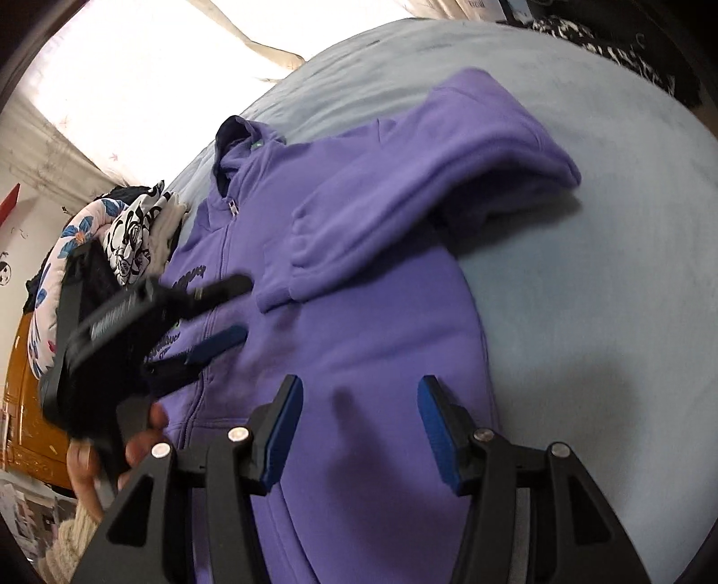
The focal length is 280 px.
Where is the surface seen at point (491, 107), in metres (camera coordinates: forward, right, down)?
(0.101, 0.067, -0.104)

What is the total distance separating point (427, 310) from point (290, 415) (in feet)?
0.293

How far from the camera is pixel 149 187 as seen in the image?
3.343 ft

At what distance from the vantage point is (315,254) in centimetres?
18.8

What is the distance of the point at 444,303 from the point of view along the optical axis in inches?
5.64

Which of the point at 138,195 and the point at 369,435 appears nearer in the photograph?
the point at 369,435

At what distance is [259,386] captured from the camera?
189mm

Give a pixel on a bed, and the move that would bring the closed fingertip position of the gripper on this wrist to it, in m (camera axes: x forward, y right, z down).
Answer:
[583,279], offset (-0.020, 0.115, -0.053)

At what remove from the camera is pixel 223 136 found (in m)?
0.429

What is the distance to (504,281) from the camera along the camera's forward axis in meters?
0.135

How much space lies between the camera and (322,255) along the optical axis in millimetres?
184

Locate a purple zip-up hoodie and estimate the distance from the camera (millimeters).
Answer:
(368, 323), 164 millimeters

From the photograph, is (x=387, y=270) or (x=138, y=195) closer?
(x=387, y=270)

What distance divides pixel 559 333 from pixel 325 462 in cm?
14.0

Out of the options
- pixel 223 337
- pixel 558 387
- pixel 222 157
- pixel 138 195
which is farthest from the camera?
pixel 138 195

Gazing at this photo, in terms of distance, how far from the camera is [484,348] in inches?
4.97

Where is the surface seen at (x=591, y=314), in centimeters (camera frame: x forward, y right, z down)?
(10.1, 11.4, 0.2)

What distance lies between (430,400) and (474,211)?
0.353ft
